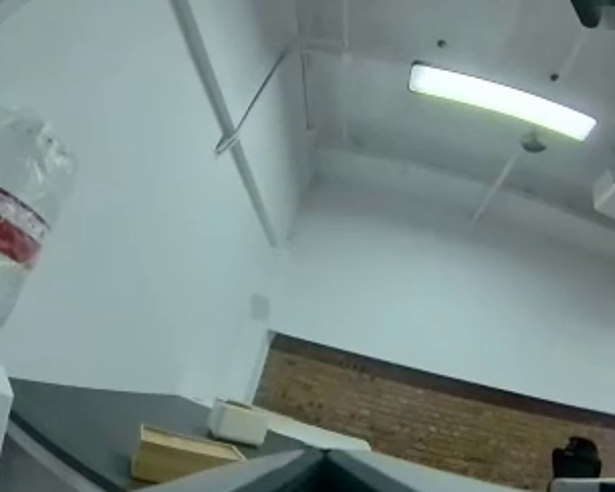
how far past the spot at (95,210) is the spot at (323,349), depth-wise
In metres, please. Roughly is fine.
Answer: 1.6 m
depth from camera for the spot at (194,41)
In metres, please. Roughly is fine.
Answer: 1.2 m
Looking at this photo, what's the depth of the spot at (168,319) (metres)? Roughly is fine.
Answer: 1.4 m
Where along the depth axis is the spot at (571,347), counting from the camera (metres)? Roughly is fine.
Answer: 2.1 m
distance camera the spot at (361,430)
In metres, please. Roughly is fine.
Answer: 2.1 m
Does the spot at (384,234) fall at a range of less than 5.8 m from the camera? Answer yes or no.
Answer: yes
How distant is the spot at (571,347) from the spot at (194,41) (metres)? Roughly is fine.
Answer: 3.4 m
